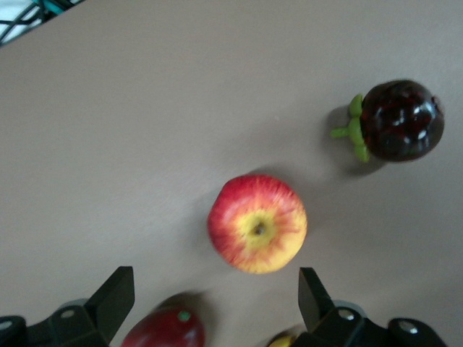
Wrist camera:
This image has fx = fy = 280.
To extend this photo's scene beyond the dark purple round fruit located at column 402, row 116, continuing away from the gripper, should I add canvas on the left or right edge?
right
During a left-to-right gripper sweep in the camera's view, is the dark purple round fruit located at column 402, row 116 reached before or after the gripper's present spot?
after
